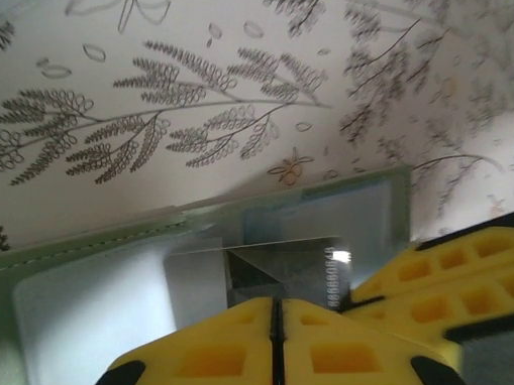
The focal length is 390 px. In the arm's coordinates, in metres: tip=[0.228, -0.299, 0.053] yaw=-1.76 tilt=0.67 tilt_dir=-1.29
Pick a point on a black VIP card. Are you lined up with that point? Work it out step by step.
Black VIP card: at (310, 270)
Spot straight below the gripper: (211, 268)
Offset right in the image: about 0.022 m
Offset up in the image: about 0.000 m
Image right, in the arm's axes = (cos(yaw), sin(yaw)) = (cos(-1.76), sin(-1.76)) = (-0.188, -0.982)
Image up, in the arm's axes = (-sin(yaw), cos(yaw)) = (0.982, -0.188)
Move = offset right * image right + offset up * image up = 0.022 * (-0.188, -0.982) + 0.000 * (0.982, -0.188) = (-0.004, -0.022) m
New position = tip + move = (0.228, -0.299) + (-0.004, -0.022) = (0.224, -0.321) m
Length of the move = sqrt((-0.004)^2 + (-0.022)^2) = 0.022 m
Lined up (within 0.02 m)? 0.022 >= 0.02, so no
